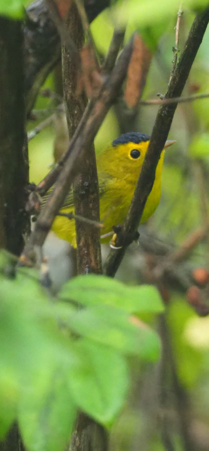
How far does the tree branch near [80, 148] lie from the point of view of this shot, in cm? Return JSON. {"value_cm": 40.9}
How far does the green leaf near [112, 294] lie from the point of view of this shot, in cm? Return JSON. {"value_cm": 36.8}
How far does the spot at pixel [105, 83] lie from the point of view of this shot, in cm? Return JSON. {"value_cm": 40.1}
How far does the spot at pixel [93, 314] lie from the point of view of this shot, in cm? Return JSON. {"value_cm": 35.4}
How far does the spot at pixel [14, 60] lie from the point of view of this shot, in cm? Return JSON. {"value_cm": 49.9}
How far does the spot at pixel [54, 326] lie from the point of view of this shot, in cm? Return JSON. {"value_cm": 34.5}
